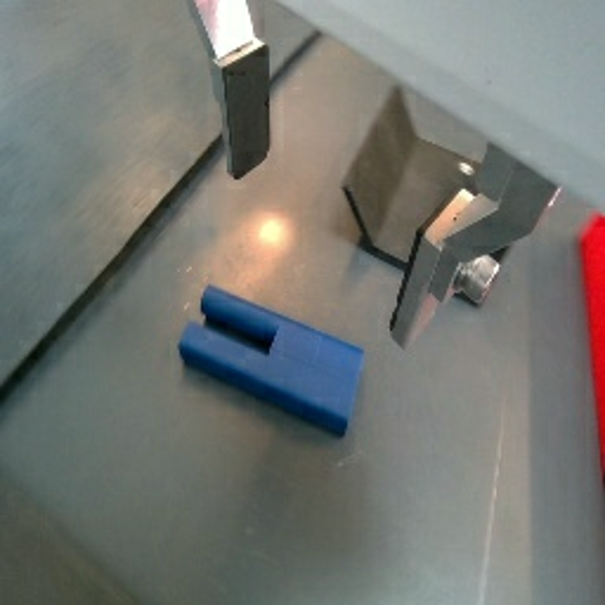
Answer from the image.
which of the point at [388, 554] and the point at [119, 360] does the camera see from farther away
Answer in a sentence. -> In this photo, of the point at [388, 554] and the point at [119, 360], the more distant one is the point at [119, 360].
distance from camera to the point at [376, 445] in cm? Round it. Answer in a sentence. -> As far as I can tell, the point at [376, 445] is 20 centimeters from the camera.
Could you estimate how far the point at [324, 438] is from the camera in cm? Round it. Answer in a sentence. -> The range from the camera to the point at [324, 438] is 20 centimeters.
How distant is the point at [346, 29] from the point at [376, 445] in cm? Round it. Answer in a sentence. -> The distance separating the point at [376, 445] and the point at [346, 29] is roughly 16 centimeters.
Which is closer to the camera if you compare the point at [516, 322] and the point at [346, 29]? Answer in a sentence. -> The point at [516, 322] and the point at [346, 29] differ in depth, and the closer of them is the point at [346, 29].
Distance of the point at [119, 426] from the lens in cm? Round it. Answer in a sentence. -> The point at [119, 426] has a depth from the camera of 20 centimeters.
